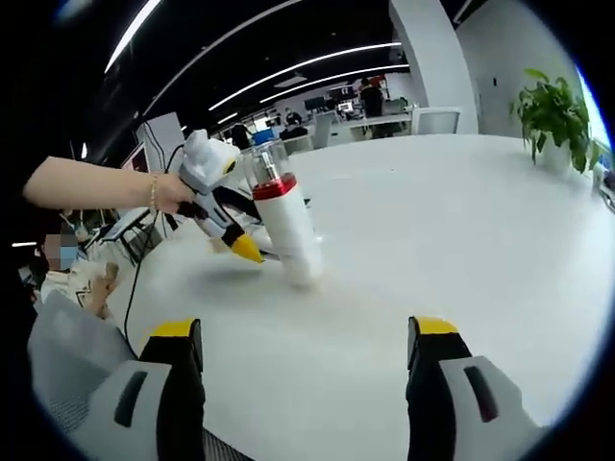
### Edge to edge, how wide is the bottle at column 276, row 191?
4.5 cm

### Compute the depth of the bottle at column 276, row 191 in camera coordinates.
18.0 cm

